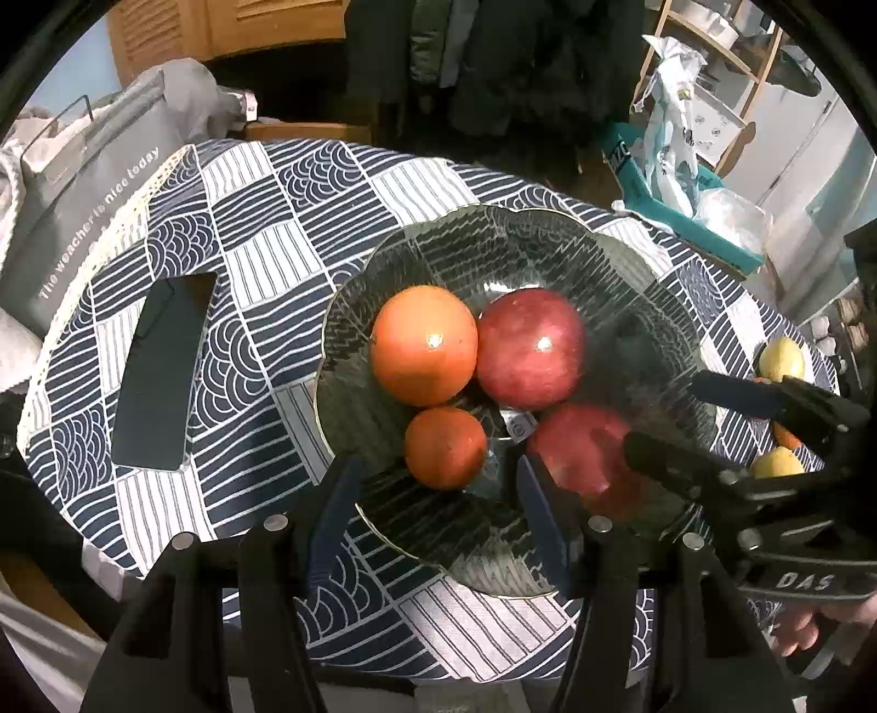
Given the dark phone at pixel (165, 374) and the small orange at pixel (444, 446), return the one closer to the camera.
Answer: the small orange
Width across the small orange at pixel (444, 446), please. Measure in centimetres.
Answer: Close to 4.1 cm.
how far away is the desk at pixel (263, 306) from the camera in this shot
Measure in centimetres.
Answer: Approximately 22.1 cm.
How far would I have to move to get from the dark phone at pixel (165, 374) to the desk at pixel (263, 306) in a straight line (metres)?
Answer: It's about 0.091 m.
